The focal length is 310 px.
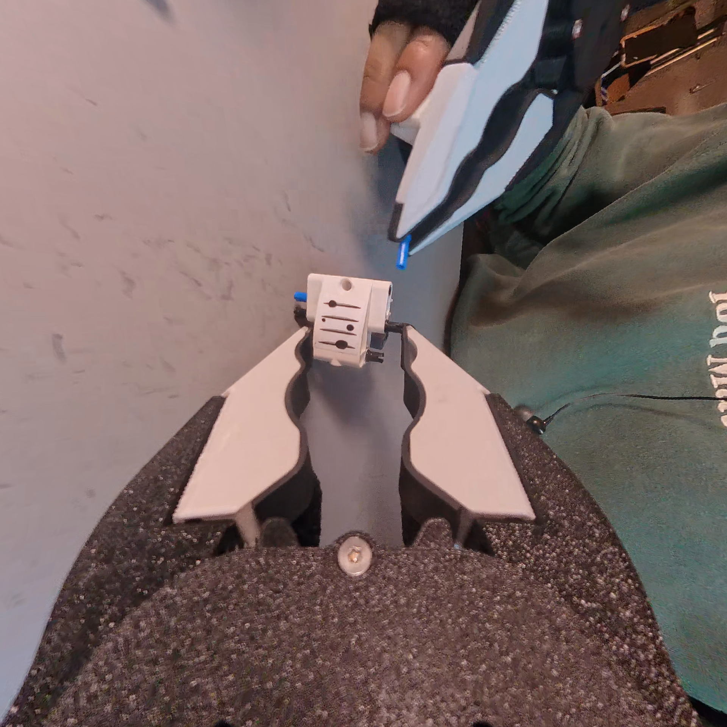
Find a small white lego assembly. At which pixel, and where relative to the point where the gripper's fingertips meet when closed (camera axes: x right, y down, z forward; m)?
[344,320], offset (-0.009, -0.005, -0.015)

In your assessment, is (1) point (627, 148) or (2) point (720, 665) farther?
(1) point (627, 148)

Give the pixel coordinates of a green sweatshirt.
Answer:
[629, 354]

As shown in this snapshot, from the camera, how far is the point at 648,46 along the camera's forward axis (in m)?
2.515

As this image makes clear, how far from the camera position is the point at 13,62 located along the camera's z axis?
87mm

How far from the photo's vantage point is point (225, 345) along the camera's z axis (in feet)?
0.421

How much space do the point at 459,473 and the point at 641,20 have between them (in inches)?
214.84

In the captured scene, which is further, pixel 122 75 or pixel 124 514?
pixel 122 75

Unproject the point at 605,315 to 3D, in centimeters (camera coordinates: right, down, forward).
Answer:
(17.1, -3.4, 21.6)

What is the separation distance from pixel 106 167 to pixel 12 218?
0.032 m

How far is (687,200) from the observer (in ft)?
0.817

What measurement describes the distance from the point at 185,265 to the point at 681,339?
0.279 meters

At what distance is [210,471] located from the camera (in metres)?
0.071

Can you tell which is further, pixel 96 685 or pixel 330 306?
pixel 330 306

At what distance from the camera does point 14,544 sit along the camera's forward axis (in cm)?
8.2

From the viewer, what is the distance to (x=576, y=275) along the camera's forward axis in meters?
0.245

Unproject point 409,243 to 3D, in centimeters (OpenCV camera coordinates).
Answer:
(2.2, -5.8, 14.7)

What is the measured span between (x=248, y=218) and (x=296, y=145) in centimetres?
5.8

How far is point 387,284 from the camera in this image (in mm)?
136
